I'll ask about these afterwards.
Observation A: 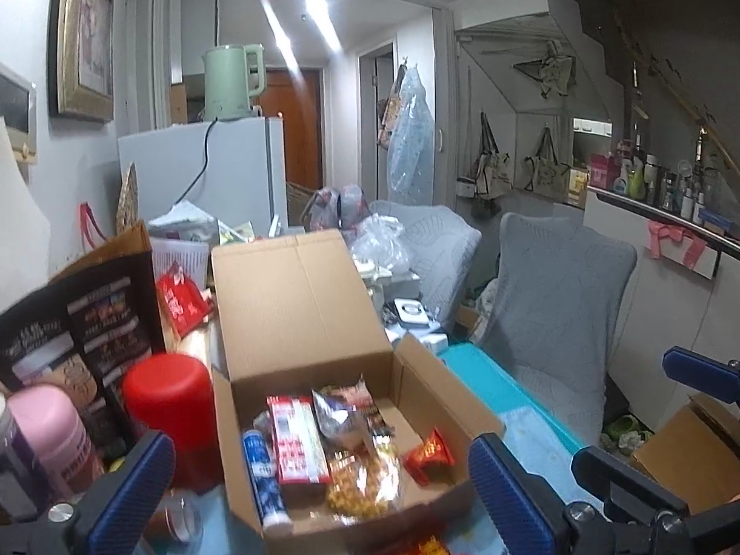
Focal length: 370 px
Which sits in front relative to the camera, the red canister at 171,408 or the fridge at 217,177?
the red canister
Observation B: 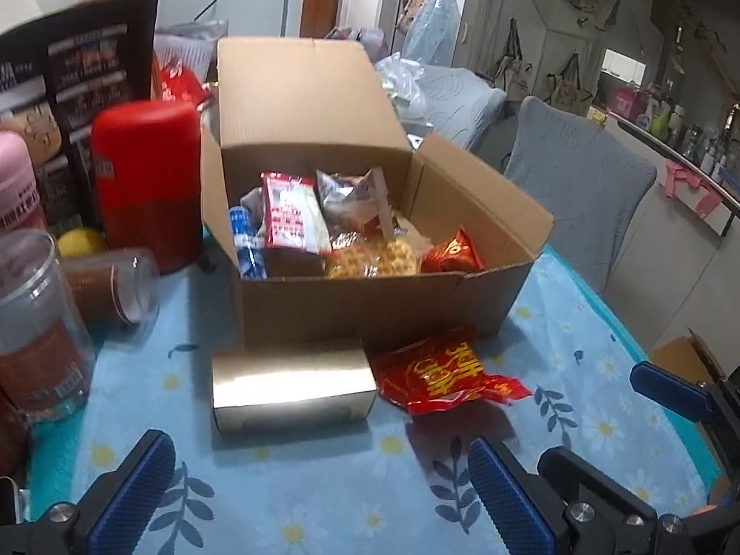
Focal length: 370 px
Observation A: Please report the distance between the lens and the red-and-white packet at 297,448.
about 40.9 cm
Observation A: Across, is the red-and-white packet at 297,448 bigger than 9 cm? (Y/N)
N
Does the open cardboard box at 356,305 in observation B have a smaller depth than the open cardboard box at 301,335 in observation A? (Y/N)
Y
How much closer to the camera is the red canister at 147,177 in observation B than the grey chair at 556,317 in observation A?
65.4 cm
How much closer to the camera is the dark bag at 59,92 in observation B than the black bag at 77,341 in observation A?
12.6 cm
